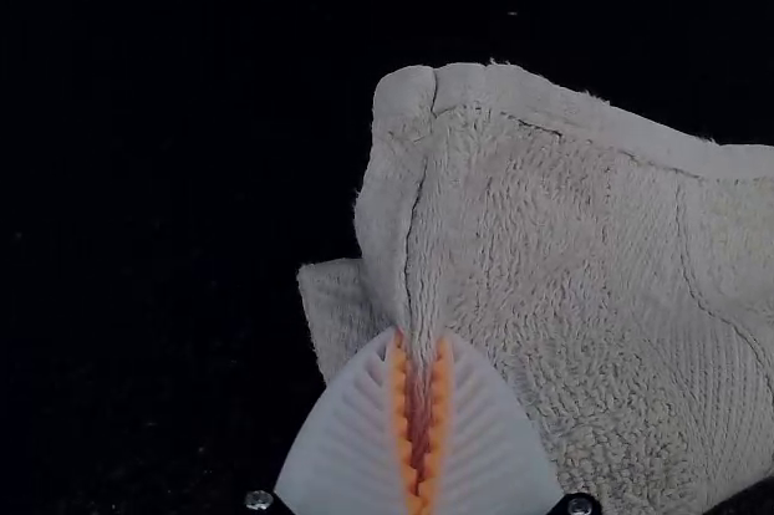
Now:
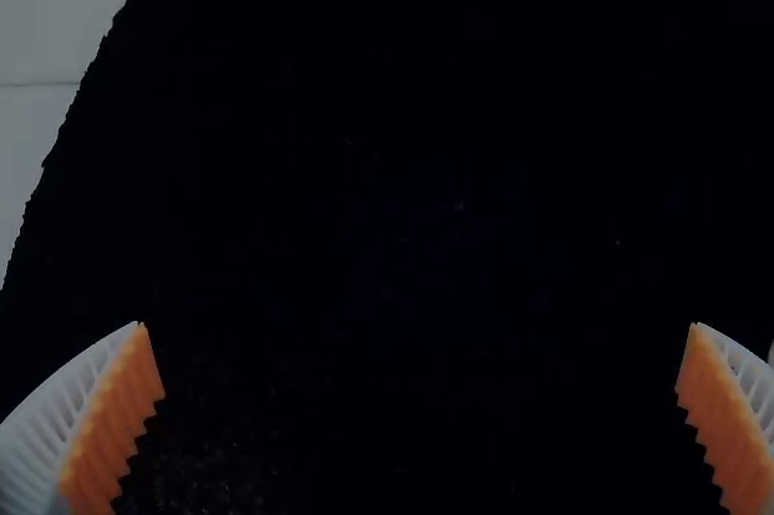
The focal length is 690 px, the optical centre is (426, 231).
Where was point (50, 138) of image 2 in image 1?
out of view
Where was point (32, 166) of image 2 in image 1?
out of view
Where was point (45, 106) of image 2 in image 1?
out of view
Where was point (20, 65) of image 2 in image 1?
out of view
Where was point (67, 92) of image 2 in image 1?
out of view
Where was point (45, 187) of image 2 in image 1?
out of view
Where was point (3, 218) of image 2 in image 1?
out of view
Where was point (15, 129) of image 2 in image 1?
out of view
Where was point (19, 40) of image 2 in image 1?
out of view
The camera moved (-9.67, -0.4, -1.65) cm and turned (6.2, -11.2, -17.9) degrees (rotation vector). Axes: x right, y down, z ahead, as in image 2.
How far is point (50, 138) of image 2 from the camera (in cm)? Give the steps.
In image 1: out of view, so can't triangulate
Depth ≈ 25.2 cm
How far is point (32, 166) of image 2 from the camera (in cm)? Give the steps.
In image 1: out of view, so can't triangulate
Depth ≈ 24.6 cm
